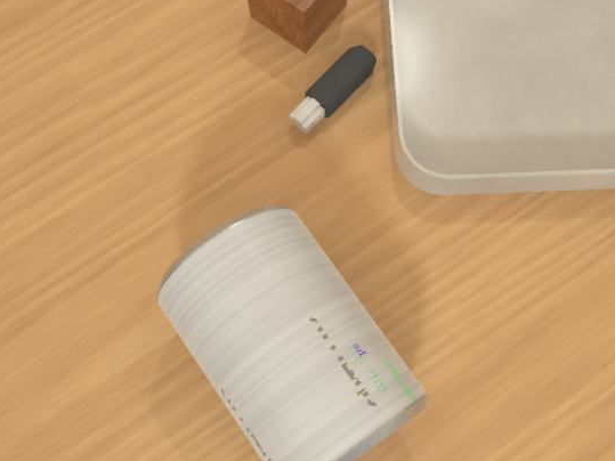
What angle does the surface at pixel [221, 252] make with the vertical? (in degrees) 85 degrees
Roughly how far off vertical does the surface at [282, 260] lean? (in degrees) 65 degrees
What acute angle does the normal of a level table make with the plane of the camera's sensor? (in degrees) 72 degrees
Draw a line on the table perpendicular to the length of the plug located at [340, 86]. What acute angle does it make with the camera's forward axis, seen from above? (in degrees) 48 degrees
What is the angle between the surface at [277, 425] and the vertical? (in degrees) 51 degrees
